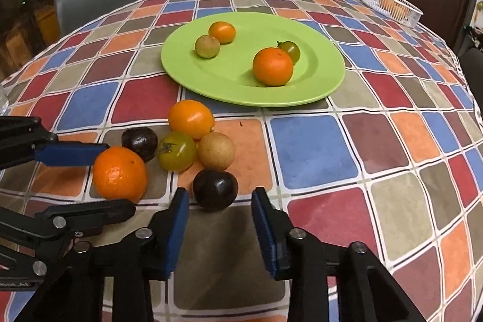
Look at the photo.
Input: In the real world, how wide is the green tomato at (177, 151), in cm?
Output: about 2.8 centimetres
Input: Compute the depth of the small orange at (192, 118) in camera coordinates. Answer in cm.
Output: about 15.6 centimetres
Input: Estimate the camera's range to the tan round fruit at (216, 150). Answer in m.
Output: about 0.143 metres
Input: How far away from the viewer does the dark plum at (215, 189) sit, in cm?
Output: about 12.6 centimetres
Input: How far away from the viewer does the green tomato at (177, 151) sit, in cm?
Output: about 14.0 centimetres
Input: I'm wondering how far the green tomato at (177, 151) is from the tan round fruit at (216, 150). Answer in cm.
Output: about 2.6 centimetres
